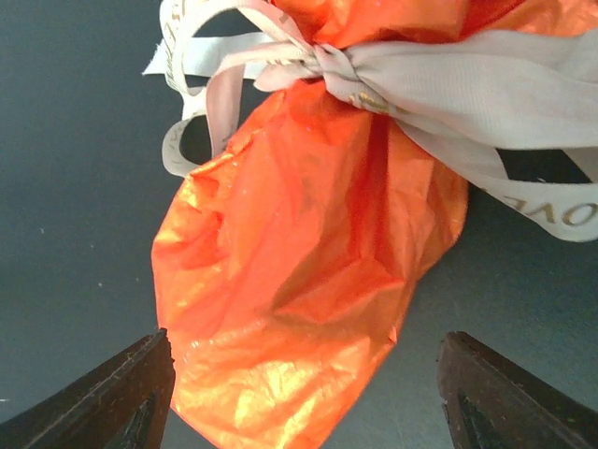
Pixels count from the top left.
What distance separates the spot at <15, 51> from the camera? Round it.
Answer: 37 centimetres
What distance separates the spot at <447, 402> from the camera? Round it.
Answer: 9 centimetres
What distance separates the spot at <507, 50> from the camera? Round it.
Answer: 9 centimetres
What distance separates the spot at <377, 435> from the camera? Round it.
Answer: 17 centimetres
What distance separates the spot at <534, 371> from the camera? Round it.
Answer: 14 centimetres
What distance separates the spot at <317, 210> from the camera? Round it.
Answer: 11 centimetres
